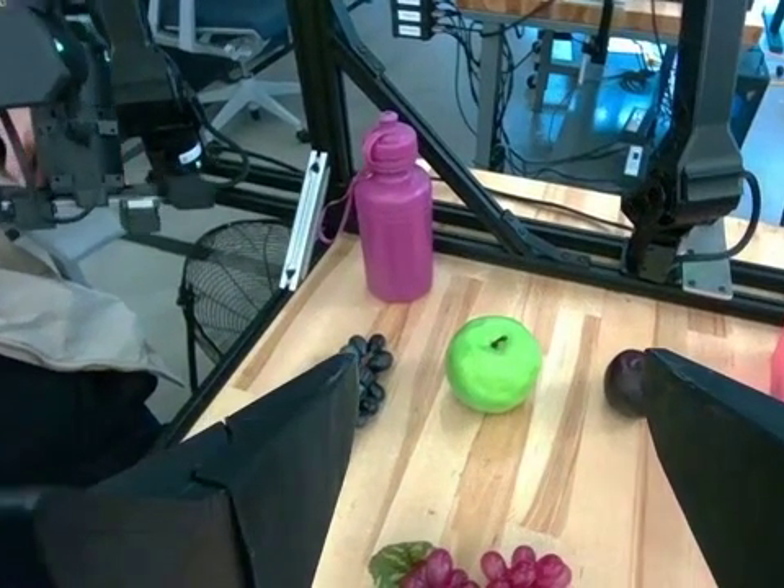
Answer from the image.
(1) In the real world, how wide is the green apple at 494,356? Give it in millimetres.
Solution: roughly 78 mm
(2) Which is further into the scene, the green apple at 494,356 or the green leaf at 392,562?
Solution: The farther one is the green apple.
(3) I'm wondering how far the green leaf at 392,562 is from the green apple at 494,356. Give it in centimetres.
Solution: About 16.6 cm.
